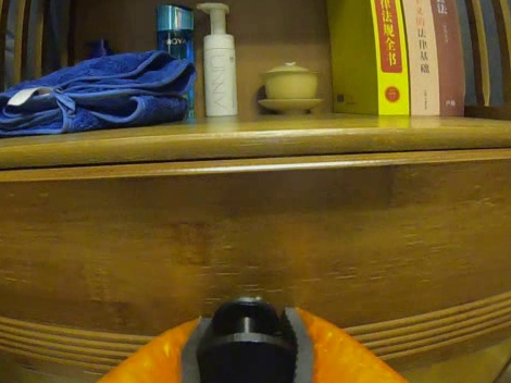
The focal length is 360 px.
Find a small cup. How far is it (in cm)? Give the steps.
Pixel: (290, 83)
Edge pixels: (264, 82), (318, 79)
Span in pixels = √((318 - 264)² + (82 - 79)²) = 54 px
True span ≈ 7.3 cm
Distance = focal length × true span / span in pixels = 360 × 7.3 / 54 = 48.7 cm
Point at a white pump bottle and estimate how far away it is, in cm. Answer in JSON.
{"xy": [219, 45], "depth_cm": 47.7}
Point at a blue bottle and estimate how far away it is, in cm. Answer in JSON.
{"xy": [175, 14], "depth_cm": 44.4}
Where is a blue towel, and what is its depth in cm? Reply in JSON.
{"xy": [122, 90], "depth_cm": 27.9}
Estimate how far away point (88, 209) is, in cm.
14.9
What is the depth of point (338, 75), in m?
0.498
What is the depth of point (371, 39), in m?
0.367
